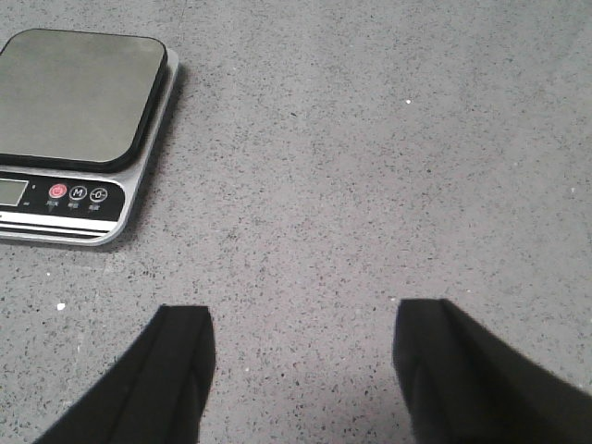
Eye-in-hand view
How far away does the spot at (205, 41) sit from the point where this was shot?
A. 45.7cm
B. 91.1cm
A
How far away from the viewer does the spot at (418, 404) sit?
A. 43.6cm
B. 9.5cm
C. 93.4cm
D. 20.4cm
B
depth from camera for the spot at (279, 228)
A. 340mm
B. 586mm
A
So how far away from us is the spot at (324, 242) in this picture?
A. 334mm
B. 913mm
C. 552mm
A
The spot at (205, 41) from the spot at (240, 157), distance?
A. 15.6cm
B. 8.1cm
A
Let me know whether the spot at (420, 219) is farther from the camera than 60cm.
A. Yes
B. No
B
